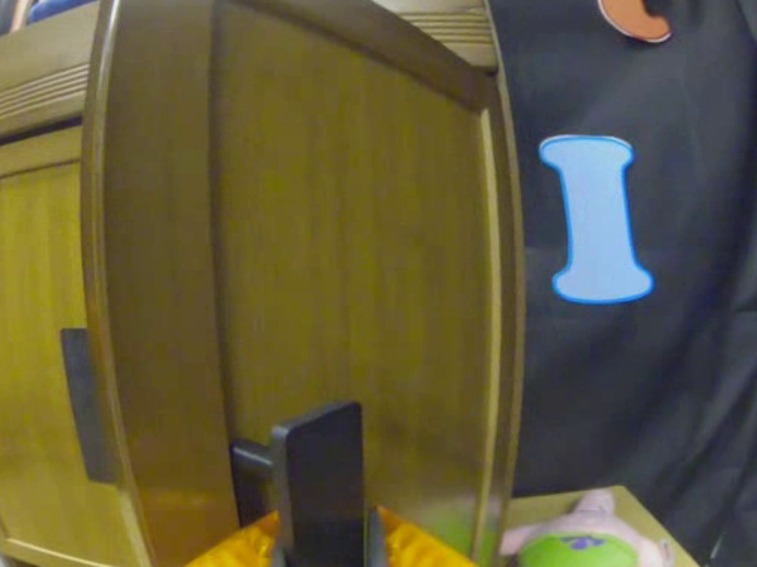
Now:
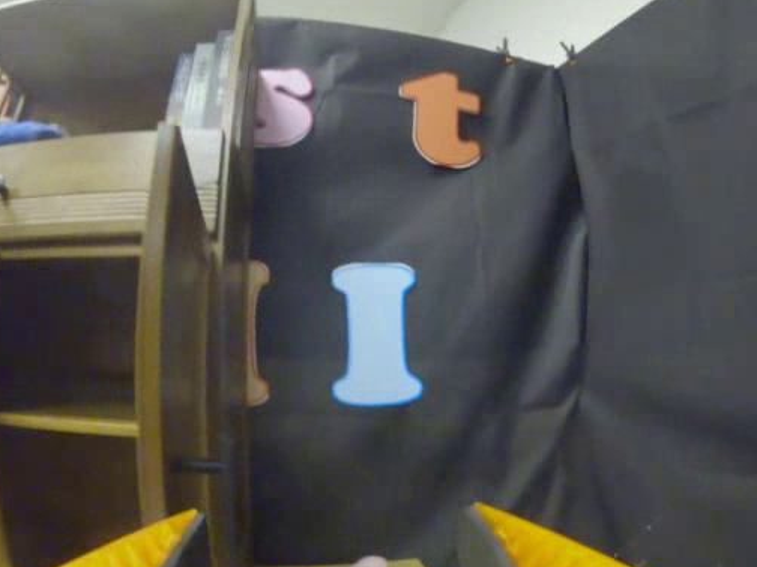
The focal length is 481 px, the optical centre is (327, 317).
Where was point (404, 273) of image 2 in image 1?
[620, 148]
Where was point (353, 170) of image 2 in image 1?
[542, 36]
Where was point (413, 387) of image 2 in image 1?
[642, 281]
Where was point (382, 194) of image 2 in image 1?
[578, 63]
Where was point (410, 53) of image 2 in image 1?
out of view
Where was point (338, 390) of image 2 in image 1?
[560, 284]
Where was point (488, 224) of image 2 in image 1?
[694, 104]
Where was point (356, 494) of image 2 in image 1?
[574, 411]
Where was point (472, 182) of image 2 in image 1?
[669, 58]
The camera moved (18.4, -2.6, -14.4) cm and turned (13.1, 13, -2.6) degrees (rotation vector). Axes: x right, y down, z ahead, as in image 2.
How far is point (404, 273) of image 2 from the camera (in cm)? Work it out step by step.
Match in image 1: (620, 148)
Lens distortion: too large to triangulate
Depth ≈ 95.4 cm
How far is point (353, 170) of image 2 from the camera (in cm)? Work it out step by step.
Match in image 1: (542, 36)
Lens distortion: too large to triangulate
Depth ≈ 98.3 cm
